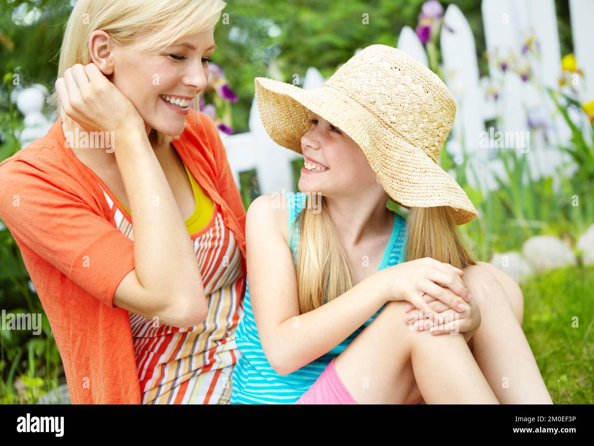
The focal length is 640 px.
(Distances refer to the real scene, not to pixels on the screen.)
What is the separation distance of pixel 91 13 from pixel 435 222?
3.87ft

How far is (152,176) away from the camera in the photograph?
170 cm

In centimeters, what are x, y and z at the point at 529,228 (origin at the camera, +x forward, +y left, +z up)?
(378, -137, -3)

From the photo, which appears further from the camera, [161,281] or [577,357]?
[577,357]

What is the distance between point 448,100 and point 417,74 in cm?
14

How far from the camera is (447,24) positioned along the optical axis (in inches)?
151

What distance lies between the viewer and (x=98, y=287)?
1.64m

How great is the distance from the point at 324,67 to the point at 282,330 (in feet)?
10.3

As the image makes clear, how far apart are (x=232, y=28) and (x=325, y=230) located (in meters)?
2.53

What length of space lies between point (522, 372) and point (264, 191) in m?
1.88

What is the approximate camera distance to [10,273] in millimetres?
2717

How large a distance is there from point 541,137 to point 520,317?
230 cm

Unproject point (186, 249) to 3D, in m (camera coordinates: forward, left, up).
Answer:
(1.70, 0.29, -0.07)

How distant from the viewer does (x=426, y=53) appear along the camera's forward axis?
13.5 feet

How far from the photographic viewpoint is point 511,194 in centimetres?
382

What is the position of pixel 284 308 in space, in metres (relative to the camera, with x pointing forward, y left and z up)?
(1.85, 0.03, -0.25)

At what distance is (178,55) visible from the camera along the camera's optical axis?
181 centimetres

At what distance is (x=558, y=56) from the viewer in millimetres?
4205

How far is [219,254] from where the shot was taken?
200cm

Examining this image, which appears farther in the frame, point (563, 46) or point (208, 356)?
point (563, 46)

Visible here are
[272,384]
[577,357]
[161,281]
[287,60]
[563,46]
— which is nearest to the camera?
[161,281]

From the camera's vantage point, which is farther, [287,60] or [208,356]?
[287,60]

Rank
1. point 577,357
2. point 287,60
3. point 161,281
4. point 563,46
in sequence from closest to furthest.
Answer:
point 161,281 → point 577,357 → point 287,60 → point 563,46
